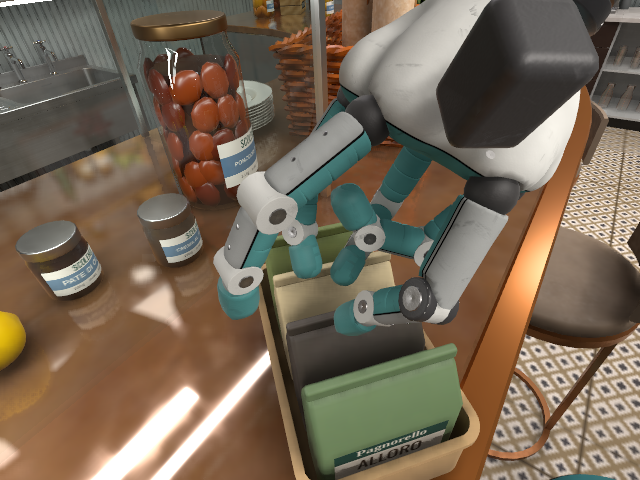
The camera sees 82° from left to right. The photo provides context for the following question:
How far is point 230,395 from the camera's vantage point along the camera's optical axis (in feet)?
1.026

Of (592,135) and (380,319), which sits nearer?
(380,319)

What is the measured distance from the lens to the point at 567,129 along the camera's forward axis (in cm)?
13.4

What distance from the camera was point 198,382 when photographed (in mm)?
323

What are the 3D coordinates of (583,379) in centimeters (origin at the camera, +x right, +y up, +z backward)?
(82.3, -43.6, -115.0)

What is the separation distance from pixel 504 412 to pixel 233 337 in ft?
4.808

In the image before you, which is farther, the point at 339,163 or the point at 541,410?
the point at 541,410

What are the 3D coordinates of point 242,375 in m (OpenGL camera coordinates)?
(-0.069, -0.120, -0.327)

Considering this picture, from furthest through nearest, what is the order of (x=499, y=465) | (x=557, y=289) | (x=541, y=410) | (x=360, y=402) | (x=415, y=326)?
(x=541, y=410), (x=499, y=465), (x=557, y=289), (x=415, y=326), (x=360, y=402)

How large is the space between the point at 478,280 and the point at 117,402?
36.9 cm

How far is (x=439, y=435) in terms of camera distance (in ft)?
0.758

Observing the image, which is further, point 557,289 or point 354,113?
point 557,289

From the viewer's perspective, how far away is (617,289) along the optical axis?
91.7 centimetres

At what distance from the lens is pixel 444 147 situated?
0.136 m

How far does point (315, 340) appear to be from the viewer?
0.757 feet

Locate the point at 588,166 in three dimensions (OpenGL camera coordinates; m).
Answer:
(2.099, 0.575, -2.877)

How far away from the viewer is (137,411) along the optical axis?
0.306 meters

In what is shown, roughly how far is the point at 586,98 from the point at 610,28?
3164 millimetres

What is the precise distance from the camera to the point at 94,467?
27.4 cm

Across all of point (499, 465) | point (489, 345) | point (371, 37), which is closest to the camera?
point (371, 37)

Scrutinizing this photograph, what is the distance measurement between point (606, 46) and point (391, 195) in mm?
4031

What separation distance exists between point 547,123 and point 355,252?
0.131 m

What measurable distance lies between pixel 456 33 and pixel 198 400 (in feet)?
1.032
